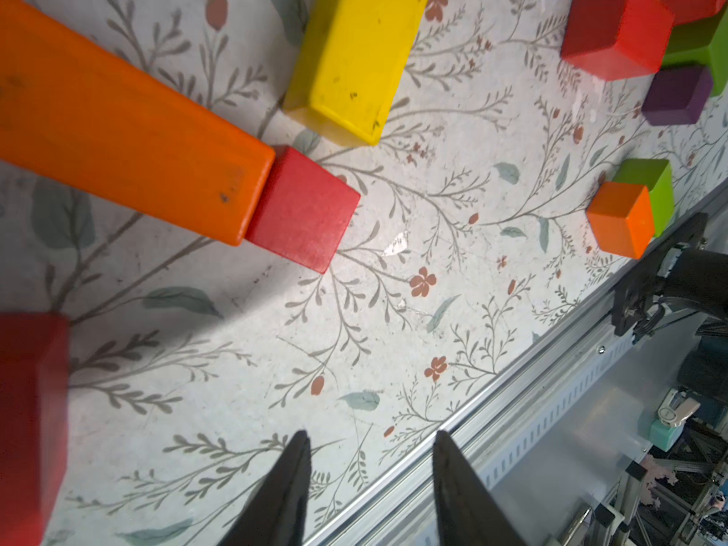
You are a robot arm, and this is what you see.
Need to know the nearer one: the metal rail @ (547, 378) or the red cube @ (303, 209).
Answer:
The red cube is in front.
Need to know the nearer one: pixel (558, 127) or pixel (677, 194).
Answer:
Pixel (558, 127) is in front.
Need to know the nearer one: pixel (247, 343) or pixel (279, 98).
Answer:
Pixel (279, 98) is in front.
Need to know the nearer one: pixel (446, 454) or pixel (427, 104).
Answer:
Pixel (446, 454) is in front.
